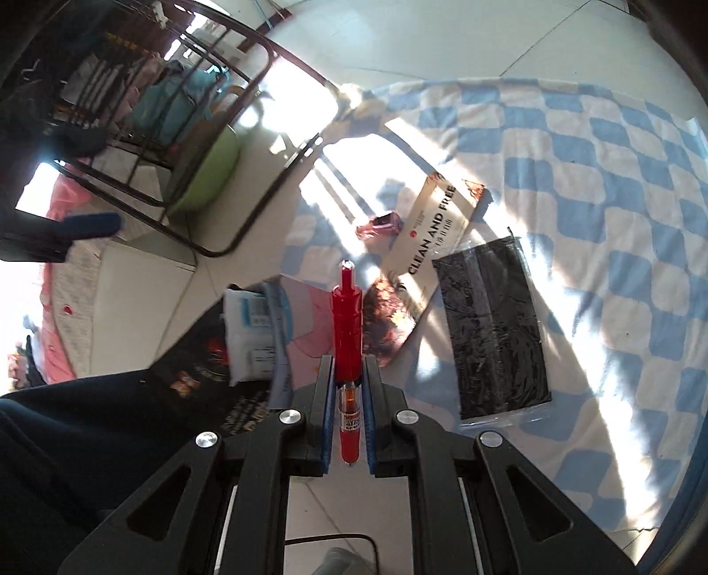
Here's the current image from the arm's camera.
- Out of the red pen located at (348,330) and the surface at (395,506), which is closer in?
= red pen located at (348,330)
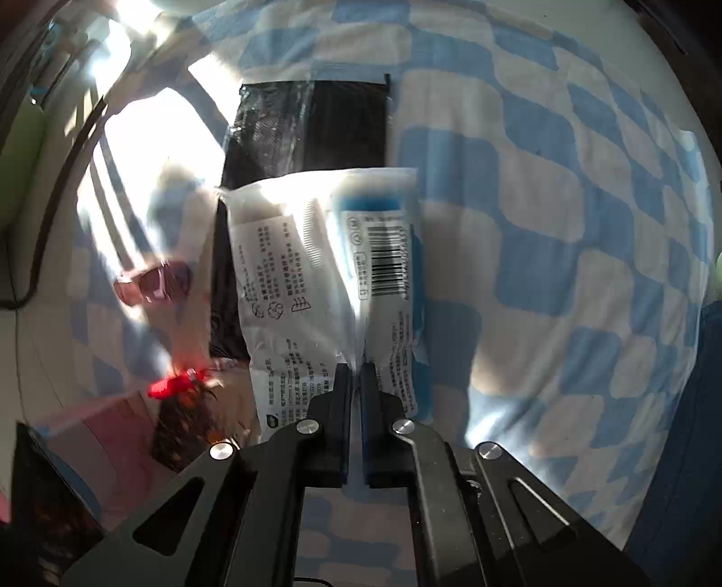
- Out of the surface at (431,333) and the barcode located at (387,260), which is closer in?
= barcode located at (387,260)
